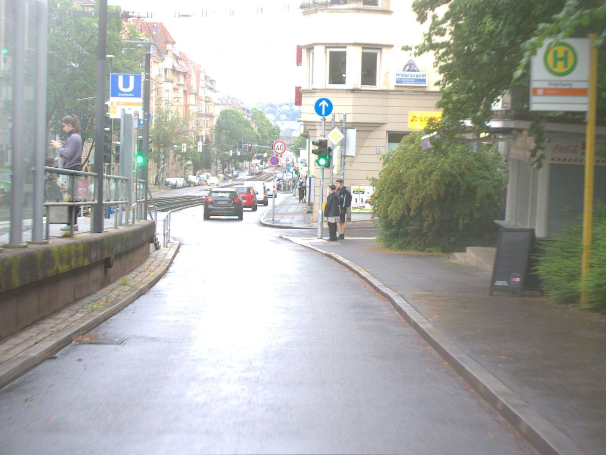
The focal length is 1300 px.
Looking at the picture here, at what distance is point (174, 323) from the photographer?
51.5 feet

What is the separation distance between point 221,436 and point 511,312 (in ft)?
28.9

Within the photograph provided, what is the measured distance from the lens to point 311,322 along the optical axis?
15.8 meters

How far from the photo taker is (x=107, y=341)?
535 inches

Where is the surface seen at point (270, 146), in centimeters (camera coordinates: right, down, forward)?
(-133, -329, 5350)

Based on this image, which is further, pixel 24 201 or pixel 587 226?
pixel 587 226

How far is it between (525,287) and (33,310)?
8.49 metres

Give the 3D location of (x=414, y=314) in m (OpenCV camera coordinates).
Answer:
(1.41, 1.10, 16.52)

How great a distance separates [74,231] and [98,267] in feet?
2.29

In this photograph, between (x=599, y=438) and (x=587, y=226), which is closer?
(x=599, y=438)

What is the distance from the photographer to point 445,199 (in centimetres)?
3155

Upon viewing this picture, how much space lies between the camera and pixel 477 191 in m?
32.5

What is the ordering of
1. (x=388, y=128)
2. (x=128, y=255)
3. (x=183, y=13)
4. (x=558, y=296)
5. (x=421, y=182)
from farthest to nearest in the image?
(x=388, y=128), (x=183, y=13), (x=421, y=182), (x=128, y=255), (x=558, y=296)

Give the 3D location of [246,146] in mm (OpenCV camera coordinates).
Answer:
(-2346, -3311, 53599)

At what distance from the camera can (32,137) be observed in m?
13.8

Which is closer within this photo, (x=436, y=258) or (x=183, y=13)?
(x=436, y=258)

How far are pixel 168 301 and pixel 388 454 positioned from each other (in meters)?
11.4

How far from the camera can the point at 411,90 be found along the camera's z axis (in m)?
51.5

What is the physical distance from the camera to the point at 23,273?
12584 millimetres

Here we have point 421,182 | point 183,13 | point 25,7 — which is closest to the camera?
point 25,7

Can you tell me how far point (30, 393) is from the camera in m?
9.93

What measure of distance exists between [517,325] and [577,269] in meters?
2.86

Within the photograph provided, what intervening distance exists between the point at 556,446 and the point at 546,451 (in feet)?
0.19
